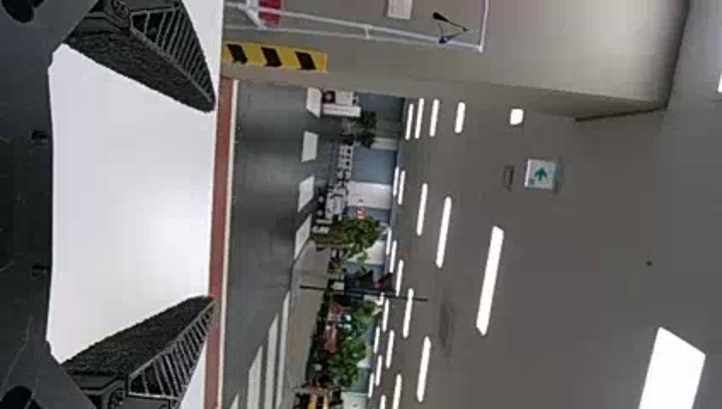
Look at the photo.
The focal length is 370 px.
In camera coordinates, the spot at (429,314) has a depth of 6.922 meters.
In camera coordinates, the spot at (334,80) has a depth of 2.356 meters.
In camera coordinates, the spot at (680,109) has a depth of 1.934 meters.
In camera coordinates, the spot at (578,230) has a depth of 2.705 meters.
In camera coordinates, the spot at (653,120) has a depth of 2.107 meters.
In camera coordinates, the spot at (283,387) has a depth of 6.496 meters.
